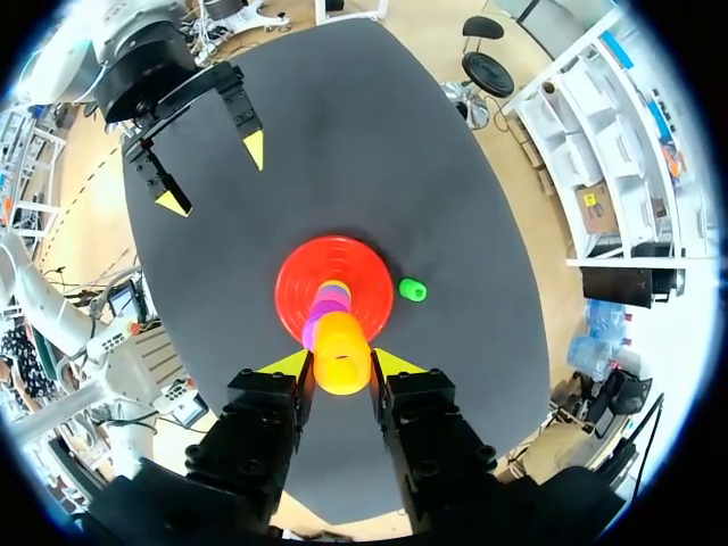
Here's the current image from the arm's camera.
As the crow flies, the surface at <443, 263> to the surface at <476, 223> is 0.093 m.
As the crow flies, the surface at <262, 218> to the surface at <520, 423> is 0.708 m.
As the crow flies, the surface at <457, 334> to the surface at <411, 331> is 0.085 m.
From the viewpoint of this photo, the surface at <447, 188> is 0.356 m away.
The camera sees the surface at <520, 423> at a depth of 0.373 m.
In camera coordinates, the surface at <262, 218> has a depth of 0.345 m.
The surface at <476, 223> has a depth from the camera of 0.359 m.
From the viewpoint of this photo, the surface at <443, 263> is 0.358 m away.
